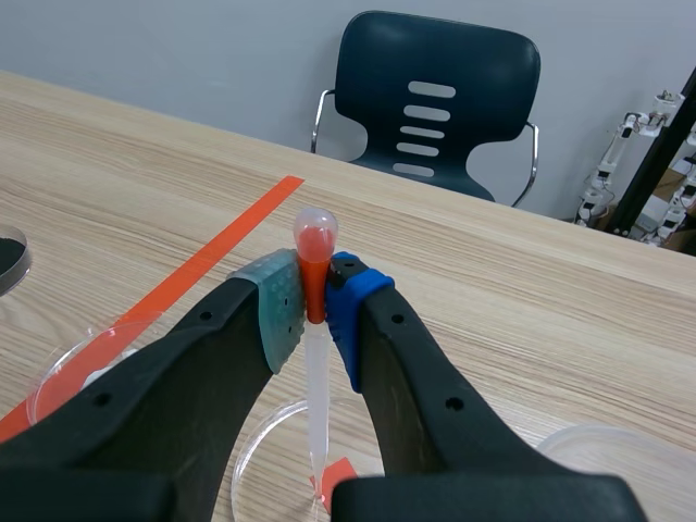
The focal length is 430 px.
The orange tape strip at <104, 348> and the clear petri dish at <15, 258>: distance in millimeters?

~110 mm.

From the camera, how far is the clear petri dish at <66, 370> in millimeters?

~229 mm.

